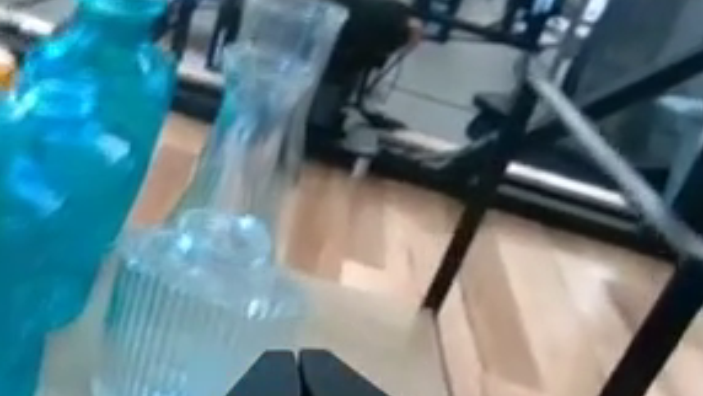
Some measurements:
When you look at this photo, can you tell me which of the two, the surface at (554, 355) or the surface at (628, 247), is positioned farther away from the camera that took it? the surface at (628, 247)
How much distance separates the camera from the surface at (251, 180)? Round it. approx. 30 centimeters
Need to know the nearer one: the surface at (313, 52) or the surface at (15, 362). the surface at (15, 362)
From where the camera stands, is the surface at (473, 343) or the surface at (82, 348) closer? the surface at (82, 348)
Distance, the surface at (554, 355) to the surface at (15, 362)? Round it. approx. 39 centimeters
